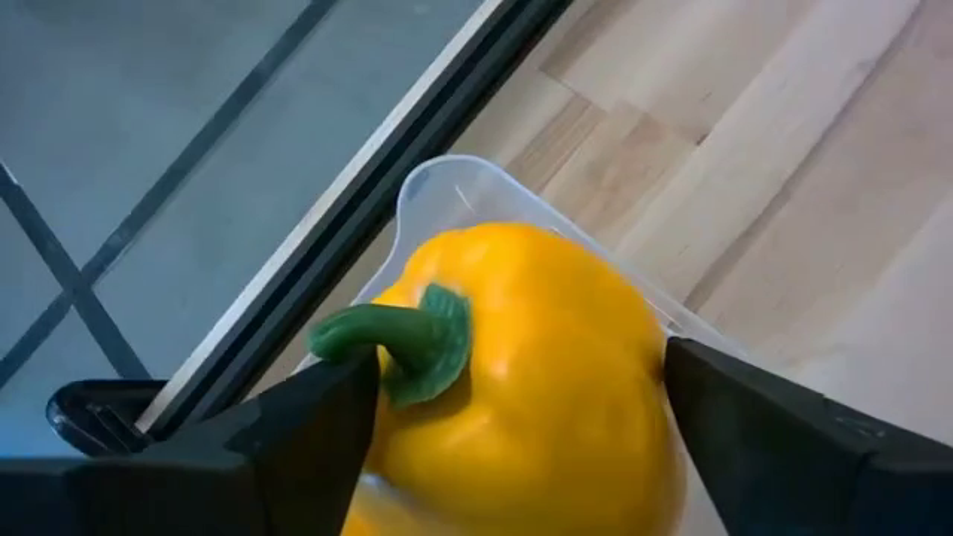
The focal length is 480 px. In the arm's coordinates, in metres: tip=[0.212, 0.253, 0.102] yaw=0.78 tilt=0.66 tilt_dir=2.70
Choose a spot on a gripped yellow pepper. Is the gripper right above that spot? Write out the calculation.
Gripped yellow pepper: at (524, 445)
Going straight down, the gripper lands at: (525, 357)
Error right in the image ≈ 0.002 m
Error up in the image ≈ -0.018 m
Image right, in the arm's axes = (cos(yaw), sin(yaw)) = (cos(0.78), sin(0.78)) = (0.711, 0.703)
Image up, in the arm's axes = (-sin(yaw), cos(yaw)) = (-0.703, 0.711)
Move = error right × image right + error up × image up = 0.002 × (0.711, 0.703) + (-0.018) × (-0.703, 0.711) = (0.014, -0.011) m
New position = tip + move = (0.212, 0.253) + (0.014, -0.011) = (0.226, 0.242) m
Length of the move = √(0.014² + (-0.011)²) = 0.018 m
Lined up (within 0.02 m)? 0.018 < 0.02, so yes
